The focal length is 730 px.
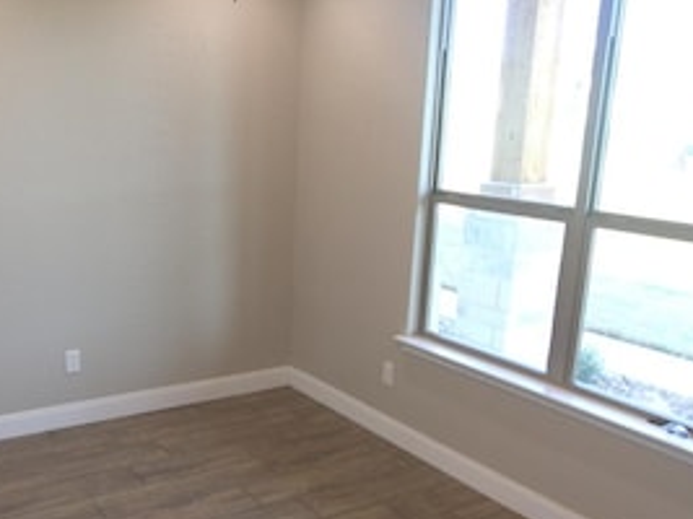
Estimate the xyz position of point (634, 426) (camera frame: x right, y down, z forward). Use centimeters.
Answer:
(102, 61, 274)

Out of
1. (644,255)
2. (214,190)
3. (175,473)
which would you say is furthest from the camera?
(214,190)

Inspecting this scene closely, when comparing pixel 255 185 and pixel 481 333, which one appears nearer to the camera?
pixel 481 333

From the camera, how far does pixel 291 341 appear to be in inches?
177

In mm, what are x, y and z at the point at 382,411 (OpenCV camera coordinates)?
(174, 806, 3872)

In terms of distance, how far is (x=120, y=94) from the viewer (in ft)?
11.9

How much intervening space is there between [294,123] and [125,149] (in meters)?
1.01

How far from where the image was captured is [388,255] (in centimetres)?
375

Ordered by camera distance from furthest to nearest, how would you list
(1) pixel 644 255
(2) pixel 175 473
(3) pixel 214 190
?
1. (3) pixel 214 190
2. (2) pixel 175 473
3. (1) pixel 644 255

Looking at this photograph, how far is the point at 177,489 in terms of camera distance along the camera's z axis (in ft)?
10.4

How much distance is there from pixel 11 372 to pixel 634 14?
3.14m

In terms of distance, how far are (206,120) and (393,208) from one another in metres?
1.12

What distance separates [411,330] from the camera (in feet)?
12.1

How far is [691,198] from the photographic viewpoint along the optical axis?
2.66 m

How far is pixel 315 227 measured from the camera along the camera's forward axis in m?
4.21

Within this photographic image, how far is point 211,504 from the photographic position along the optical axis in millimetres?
3059

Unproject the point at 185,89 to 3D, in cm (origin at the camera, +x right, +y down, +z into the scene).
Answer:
(-86, -88, 382)

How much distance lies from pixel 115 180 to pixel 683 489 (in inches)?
112

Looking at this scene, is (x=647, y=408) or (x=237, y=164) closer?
(x=647, y=408)

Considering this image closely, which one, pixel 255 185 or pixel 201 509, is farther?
pixel 255 185

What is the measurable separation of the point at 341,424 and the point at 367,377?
307mm

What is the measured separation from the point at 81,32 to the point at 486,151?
1.98m

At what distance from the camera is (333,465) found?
138 inches
